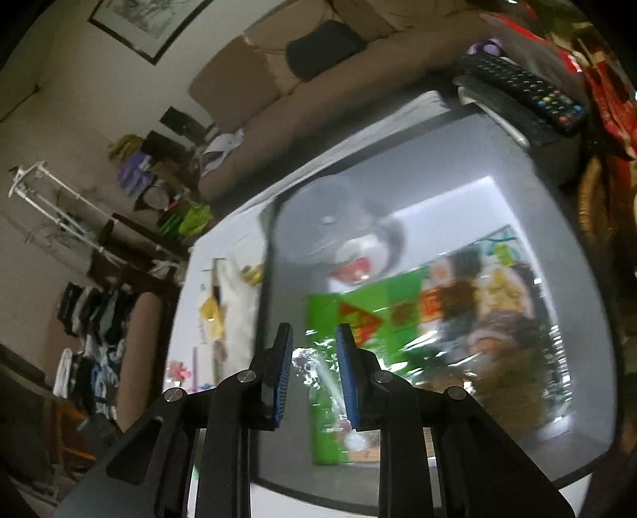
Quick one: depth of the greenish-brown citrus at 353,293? not visible
Is the surface at 295,99 nearer the camera than the surface at 453,289 is? Answer yes or no. no
Find the green packet. Give the pixel, then the depth in millimetres. 398,318, 257 mm
